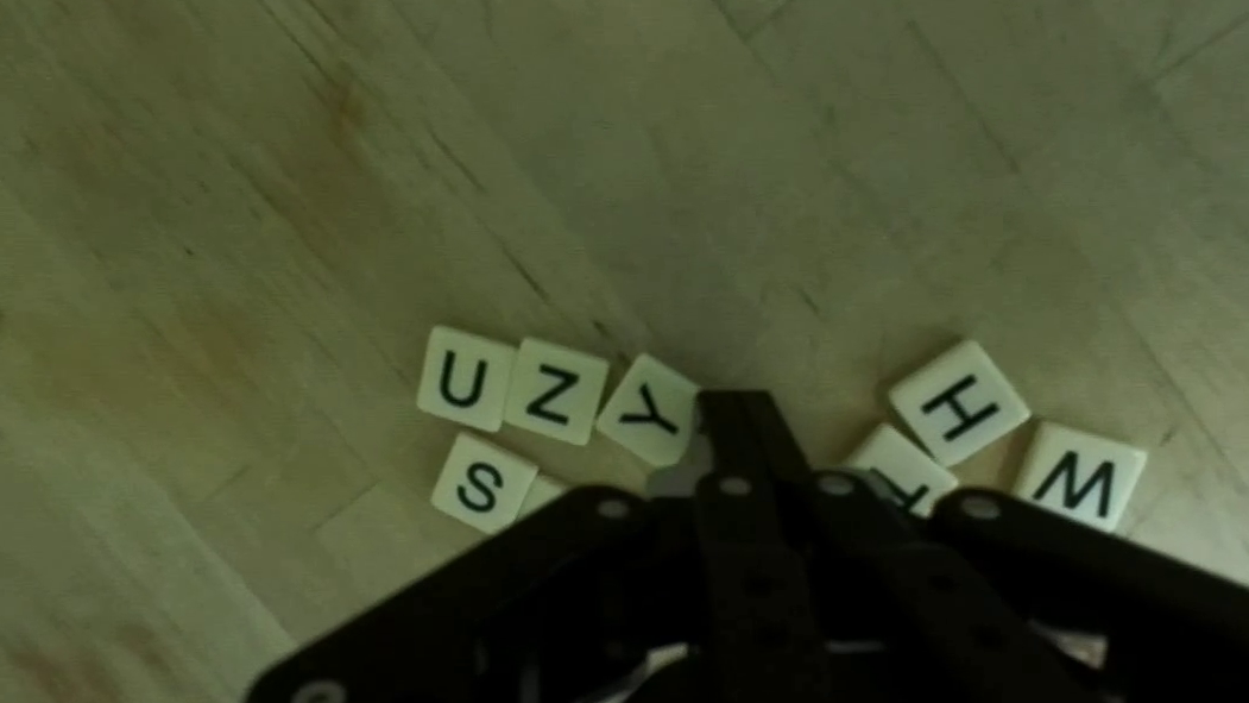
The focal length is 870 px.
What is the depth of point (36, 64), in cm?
18.5
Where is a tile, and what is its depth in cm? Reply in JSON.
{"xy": [959, 405], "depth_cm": 16.5}
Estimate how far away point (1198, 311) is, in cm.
15.7
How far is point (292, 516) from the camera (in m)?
0.203
